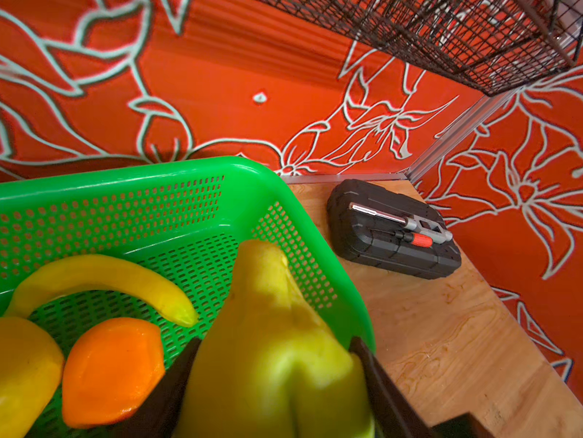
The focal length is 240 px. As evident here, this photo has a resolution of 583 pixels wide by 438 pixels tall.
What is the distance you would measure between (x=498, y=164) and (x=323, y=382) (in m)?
0.76

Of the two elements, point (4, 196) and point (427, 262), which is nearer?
point (4, 196)

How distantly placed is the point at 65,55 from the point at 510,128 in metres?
0.82

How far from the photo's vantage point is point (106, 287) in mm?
224

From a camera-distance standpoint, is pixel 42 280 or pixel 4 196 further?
pixel 42 280

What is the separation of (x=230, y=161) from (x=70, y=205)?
0.16m

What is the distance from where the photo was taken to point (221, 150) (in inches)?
15.05

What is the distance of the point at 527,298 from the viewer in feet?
2.02

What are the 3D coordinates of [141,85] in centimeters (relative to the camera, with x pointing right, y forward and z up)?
(-16.8, 25.9, 13.9)

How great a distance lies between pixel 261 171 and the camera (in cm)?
30.9

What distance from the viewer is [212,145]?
36.6 cm

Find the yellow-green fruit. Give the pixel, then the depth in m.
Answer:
[270, 360], 0.065 m

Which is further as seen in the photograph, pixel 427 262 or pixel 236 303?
pixel 427 262

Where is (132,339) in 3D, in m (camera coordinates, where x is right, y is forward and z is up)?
(-0.128, 0.191, -0.090)

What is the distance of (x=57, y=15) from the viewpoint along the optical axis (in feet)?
0.62

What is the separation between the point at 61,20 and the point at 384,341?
1.653 ft

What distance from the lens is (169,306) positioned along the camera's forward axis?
237 millimetres

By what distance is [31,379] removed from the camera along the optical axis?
150 mm
